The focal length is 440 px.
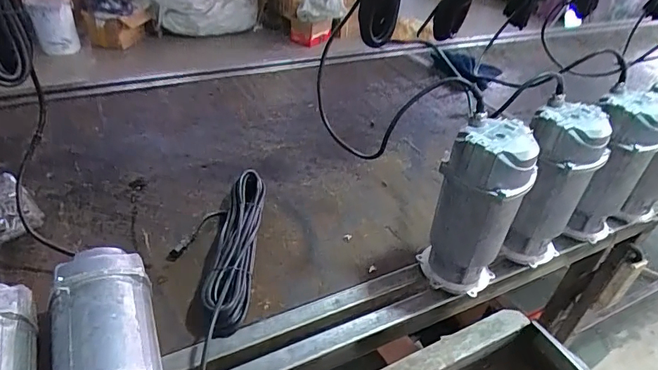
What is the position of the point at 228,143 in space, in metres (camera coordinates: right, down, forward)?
(-0.258, -0.107, 1.127)

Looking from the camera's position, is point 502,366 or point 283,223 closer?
point 502,366

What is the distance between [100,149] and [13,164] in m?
0.205

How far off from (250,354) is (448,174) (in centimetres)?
41.6

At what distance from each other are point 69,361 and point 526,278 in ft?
2.612

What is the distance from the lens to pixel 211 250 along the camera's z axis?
812 millimetres

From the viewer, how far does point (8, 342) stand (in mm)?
552

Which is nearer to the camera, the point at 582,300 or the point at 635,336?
the point at 582,300

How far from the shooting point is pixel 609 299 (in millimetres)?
1184

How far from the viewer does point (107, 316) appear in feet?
1.880

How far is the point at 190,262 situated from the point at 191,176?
0.310 meters

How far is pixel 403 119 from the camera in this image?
1.278 metres

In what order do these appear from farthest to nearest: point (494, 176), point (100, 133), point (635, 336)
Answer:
point (635, 336)
point (100, 133)
point (494, 176)

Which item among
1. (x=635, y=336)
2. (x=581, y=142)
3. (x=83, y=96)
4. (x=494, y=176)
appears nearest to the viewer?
(x=494, y=176)

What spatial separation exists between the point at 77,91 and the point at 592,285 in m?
1.607

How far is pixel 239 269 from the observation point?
2.447 feet

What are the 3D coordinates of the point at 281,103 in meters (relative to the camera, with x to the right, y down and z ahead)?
(-0.148, -0.253, 1.368)

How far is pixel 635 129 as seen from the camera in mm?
760

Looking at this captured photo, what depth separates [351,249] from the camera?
0.870 meters

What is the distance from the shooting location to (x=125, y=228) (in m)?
0.894

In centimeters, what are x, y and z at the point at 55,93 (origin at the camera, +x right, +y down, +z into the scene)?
(-83.0, -27.9, 133.7)

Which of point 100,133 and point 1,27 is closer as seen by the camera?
point 1,27

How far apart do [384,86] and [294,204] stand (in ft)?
2.095
